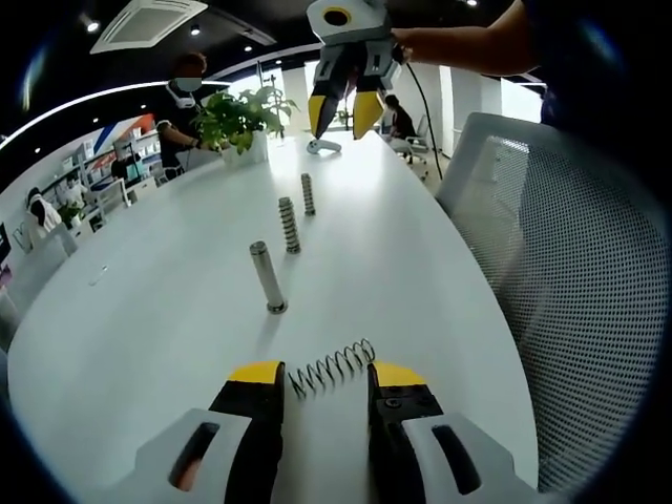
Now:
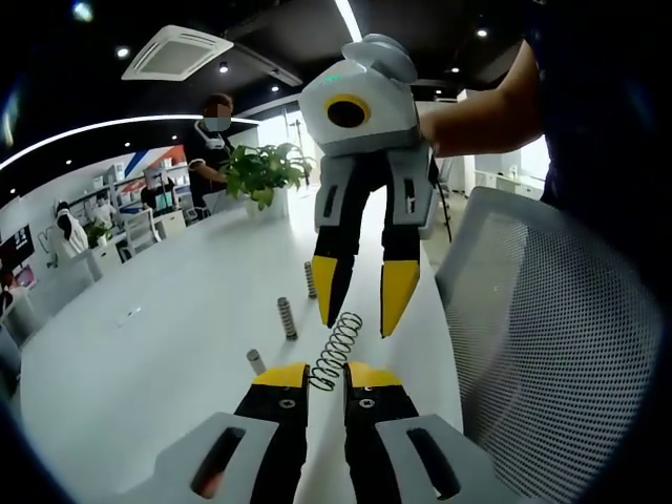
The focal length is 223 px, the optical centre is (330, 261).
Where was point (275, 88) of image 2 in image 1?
[248, 48]
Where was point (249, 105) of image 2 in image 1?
[220, 67]
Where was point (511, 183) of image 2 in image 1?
hidden
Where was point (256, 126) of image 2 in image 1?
[227, 87]
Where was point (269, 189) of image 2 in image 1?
[248, 133]
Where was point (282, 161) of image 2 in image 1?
[262, 105]
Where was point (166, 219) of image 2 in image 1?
[138, 188]
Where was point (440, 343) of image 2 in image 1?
[457, 250]
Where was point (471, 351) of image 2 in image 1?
[489, 260]
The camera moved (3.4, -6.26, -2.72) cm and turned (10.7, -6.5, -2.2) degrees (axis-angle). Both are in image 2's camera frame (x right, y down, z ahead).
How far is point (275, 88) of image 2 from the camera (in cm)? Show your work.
Match in image 1: (248, 48)
Lens distortion: too large to triangulate
Depth ~ 384.0 cm
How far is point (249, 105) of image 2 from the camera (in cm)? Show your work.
Match in image 1: (220, 67)
Lens distortion: too large to triangulate
Depth ~ 419.9 cm
